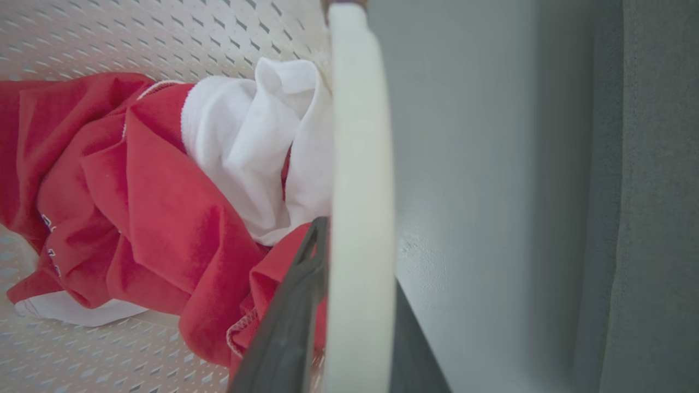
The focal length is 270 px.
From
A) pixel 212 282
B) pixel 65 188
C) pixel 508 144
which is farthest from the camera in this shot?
pixel 508 144

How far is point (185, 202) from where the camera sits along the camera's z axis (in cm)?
13.0

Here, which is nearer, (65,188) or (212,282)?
(212,282)

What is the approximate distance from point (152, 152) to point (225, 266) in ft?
0.23

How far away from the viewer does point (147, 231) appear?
0.433ft

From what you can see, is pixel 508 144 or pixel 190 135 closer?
pixel 190 135

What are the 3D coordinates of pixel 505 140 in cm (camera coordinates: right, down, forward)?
(13.1, -6.5, 22.5)

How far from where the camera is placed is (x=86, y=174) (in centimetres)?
14.7

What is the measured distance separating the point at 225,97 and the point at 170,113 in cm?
3.3

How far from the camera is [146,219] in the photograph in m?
0.13

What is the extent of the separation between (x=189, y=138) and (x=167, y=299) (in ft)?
0.32

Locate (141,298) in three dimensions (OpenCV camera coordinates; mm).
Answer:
(-129, 51, 161)

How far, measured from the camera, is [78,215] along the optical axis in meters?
0.16

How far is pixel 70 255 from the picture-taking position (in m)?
0.16

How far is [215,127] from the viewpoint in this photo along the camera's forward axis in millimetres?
139

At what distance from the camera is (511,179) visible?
22.8cm

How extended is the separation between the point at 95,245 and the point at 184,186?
98 millimetres

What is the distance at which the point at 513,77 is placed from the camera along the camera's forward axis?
0.22 metres

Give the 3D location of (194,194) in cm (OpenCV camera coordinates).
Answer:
(-7.7, -1.1, 13.0)

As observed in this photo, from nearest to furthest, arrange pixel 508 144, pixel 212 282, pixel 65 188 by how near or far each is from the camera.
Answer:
pixel 212 282
pixel 65 188
pixel 508 144

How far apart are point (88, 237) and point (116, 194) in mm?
52

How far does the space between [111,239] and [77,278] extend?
38 mm
